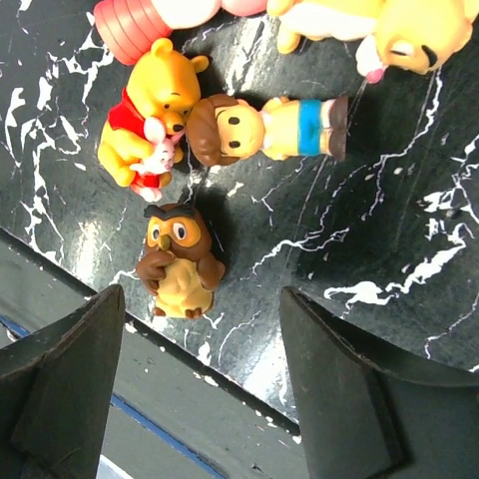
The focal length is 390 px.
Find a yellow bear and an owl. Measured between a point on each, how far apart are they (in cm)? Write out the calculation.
Yellow bear: at (139, 125), depth ≈ 13.2 cm
Owl: at (179, 261), depth ≈ 14.8 cm
Difference across the image ≈ 4.9 cm
Depth difference = 14.8 − 13.2 = 1.6 cm
Total distance = √(difference across the image² + depth difference²) = √(4.9² + 1.6²) = 5.2 cm
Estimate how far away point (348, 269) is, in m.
0.145
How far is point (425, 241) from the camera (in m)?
0.129
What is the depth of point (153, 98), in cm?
12.8
